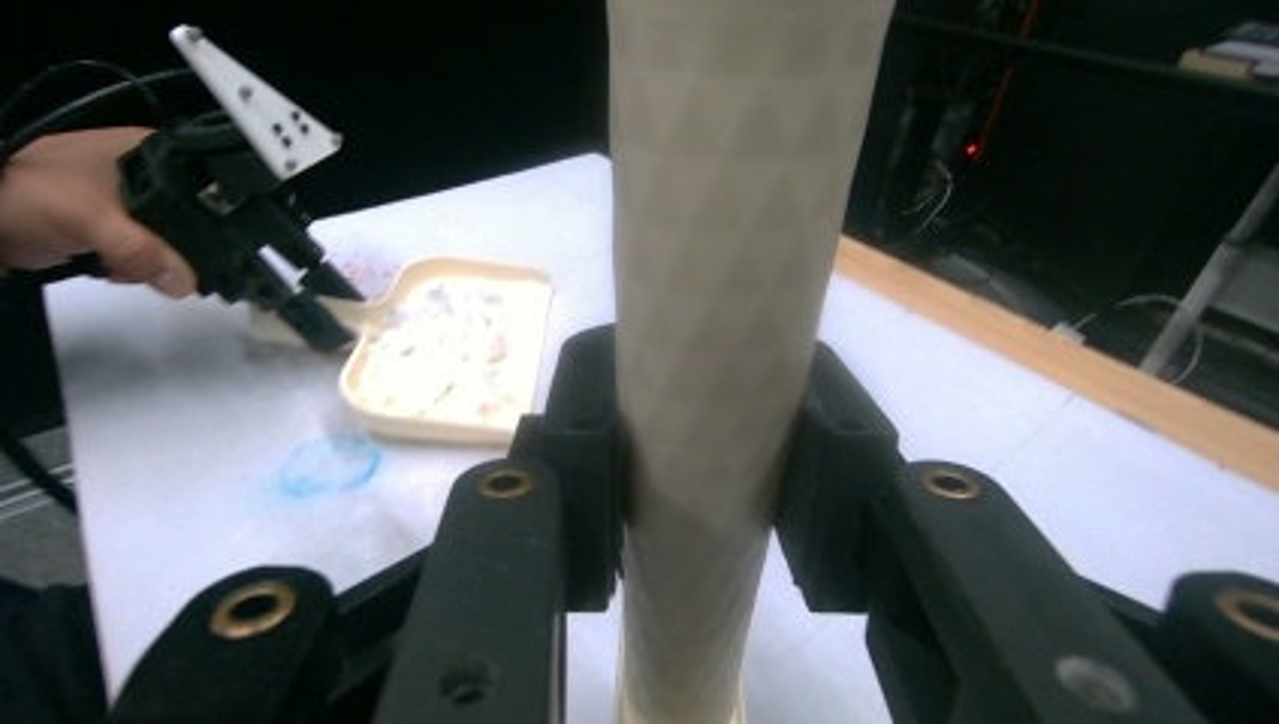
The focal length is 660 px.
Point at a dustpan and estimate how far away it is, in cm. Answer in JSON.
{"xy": [441, 354], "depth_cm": 41.8}
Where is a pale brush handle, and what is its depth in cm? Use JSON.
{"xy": [725, 303], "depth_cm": 6.8}
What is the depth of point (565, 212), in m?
0.60
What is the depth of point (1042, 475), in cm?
35.6
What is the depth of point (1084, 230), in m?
1.63
